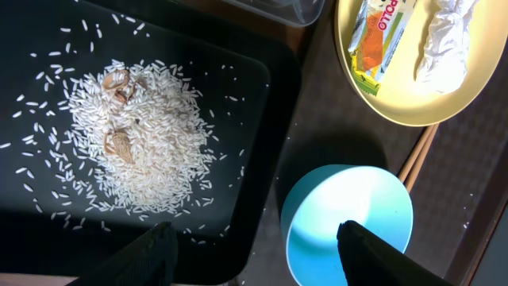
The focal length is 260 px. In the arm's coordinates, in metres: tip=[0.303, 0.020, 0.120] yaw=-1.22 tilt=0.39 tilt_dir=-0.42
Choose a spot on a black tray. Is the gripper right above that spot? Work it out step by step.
Black tray: at (44, 249)
Spot straight below the gripper: (212, 157)
Offset right in the image ≈ -0.120 m
Offset up in the image ≈ -0.057 m
Image right, in the arm's axes = (cos(yaw), sin(yaw)) = (cos(-1.22), sin(-1.22)) = (0.344, -0.939)
Image up, in the arm's axes = (-sin(yaw), cos(yaw)) = (0.939, 0.344)
Move = offset right · image right + offset up · image up = -0.120 · (0.344, -0.939) + (-0.057) · (0.939, 0.344) = (-0.095, 0.093) m
Target = tip + move = (0.303, 0.020) + (-0.095, 0.093) = (0.208, 0.113) m
Length of the move = √((-0.095)² + 0.093²) = 0.133 m
Lined up (within 0.02 m)? 0.133 ≥ 0.02, so no
